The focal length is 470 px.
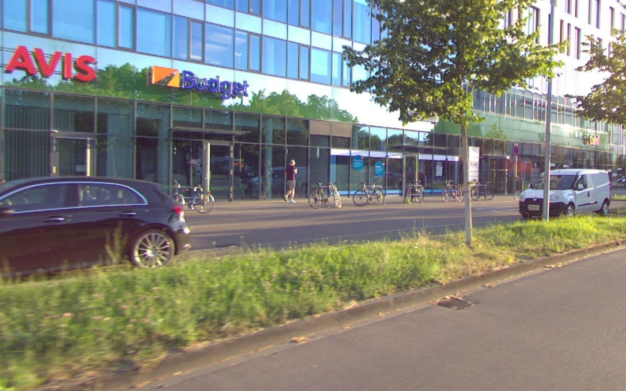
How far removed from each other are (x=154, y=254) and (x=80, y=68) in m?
12.2

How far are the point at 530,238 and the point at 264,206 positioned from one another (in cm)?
1052

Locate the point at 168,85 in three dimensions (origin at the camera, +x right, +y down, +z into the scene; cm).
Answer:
(-555, -414, 1861)

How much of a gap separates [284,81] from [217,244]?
12.9 metres

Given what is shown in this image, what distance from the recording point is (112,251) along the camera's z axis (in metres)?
7.03

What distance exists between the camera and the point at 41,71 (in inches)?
641

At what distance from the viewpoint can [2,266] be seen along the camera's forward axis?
6.23 m

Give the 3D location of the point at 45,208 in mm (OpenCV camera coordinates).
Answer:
(-3577, 164, 6606)

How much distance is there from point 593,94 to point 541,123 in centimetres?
2048

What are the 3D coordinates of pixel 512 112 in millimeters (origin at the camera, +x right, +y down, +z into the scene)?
(14605, -5825, 33553)

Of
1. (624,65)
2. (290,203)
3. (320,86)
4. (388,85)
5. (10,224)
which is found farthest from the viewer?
(320,86)

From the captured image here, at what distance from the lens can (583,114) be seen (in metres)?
15.5

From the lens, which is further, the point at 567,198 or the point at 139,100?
the point at 139,100

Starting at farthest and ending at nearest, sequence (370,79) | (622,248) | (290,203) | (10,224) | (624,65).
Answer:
(290,203)
(624,65)
(622,248)
(370,79)
(10,224)

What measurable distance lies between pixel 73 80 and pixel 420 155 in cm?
1846

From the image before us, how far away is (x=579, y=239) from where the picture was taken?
32.1ft

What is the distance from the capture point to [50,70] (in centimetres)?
1608

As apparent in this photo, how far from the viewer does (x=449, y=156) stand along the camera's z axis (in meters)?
29.4

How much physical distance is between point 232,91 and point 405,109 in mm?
13291

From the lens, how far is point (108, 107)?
2945cm

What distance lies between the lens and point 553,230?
10549 millimetres

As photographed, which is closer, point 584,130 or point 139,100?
point 139,100

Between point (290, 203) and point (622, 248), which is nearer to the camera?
point (622, 248)
